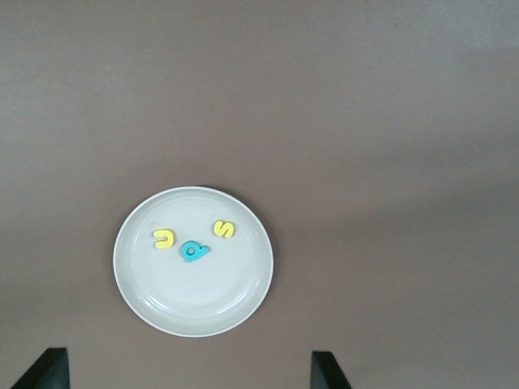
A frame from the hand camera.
gripper pushed 50 cm where it points... still short of the beige plate at pixel (196,303)?
(A) Yes
(B) No
-> B
